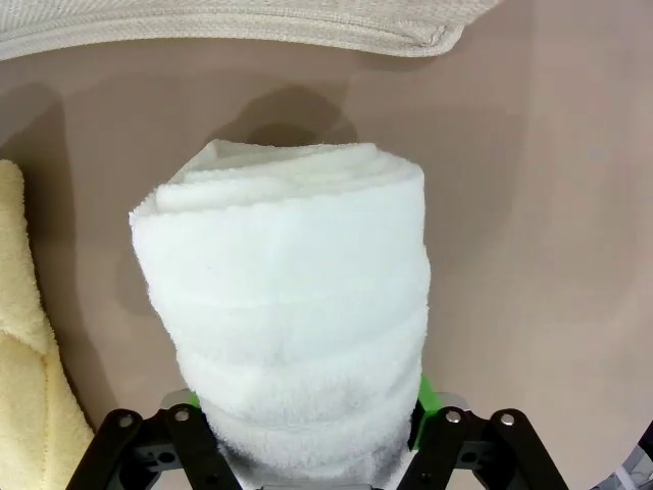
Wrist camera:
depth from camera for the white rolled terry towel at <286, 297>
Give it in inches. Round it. 3 in
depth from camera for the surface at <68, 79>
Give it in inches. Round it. 5 in
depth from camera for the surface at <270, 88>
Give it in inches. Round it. 5 in
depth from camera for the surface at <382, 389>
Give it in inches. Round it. 4 in
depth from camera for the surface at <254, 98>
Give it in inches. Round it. 5 in
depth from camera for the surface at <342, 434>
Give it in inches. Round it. 4 in
